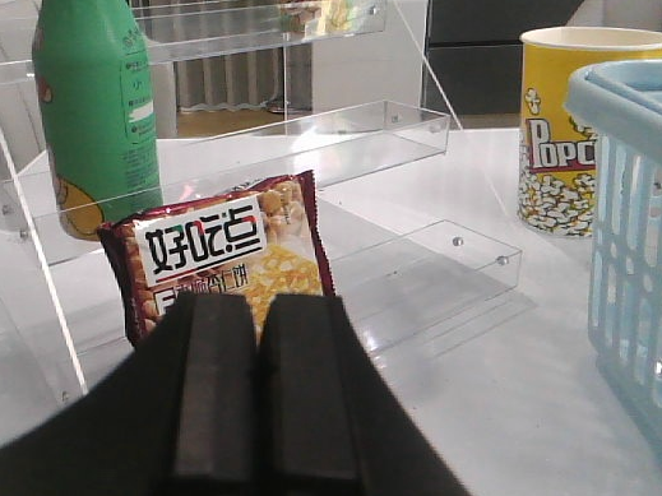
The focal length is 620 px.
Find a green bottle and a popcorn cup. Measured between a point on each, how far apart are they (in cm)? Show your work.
Green bottle: at (91, 65), depth ≈ 34.4 cm
Popcorn cup: at (556, 172), depth ≈ 56.3 cm
Difference across the image ≈ 36.1 cm
Depth difference = 56.3 - 34.4 = 21.9 cm
Straight-line distance = sqrt(difference across the image^2 + depth difference^2) = sqrt(36.1^2 + 21.9^2) = 42.2 cm
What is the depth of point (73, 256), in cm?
36.9
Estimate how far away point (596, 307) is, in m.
0.404
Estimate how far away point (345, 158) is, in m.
0.466
